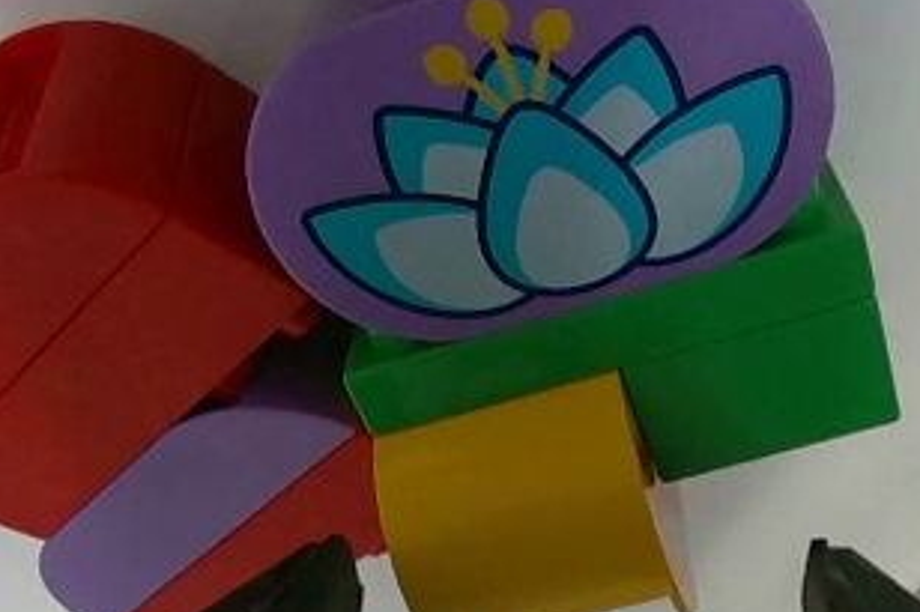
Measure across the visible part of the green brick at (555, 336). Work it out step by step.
Real span ≈ 6.3 cm
Edges: (355, 408), (862, 228)
Apparent span = √((862 − 355)² + (408 − 228)²) = 538 px
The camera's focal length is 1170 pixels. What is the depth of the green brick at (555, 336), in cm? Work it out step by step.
Depth = focal length × real span / apparent span = 1170 × 6.3 / 538 = 13.7 cm
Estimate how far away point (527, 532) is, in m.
0.137
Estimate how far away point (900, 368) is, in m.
0.209
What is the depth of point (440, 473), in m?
0.139
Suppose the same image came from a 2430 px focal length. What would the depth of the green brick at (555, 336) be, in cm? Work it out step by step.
Depth = focal length × real span / apparent span = 2430 × 6.3 / 538 = 28.5 cm
